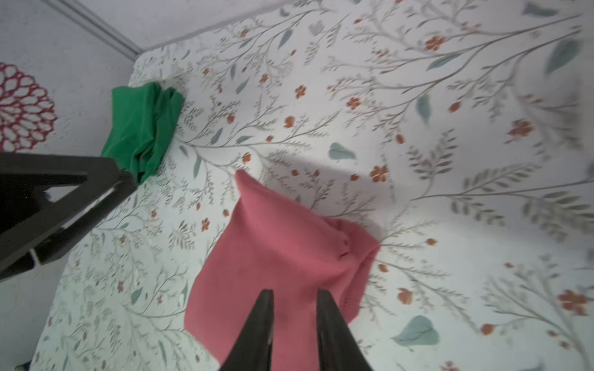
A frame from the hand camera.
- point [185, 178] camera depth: 34.1 centimetres
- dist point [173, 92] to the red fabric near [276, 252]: 35.5 centimetres
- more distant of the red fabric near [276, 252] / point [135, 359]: Point [135, 359]
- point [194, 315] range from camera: 21.1 centimetres
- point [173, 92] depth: 39.0 centimetres
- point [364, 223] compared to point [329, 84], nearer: Point [364, 223]
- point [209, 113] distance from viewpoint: 34.8 centimetres
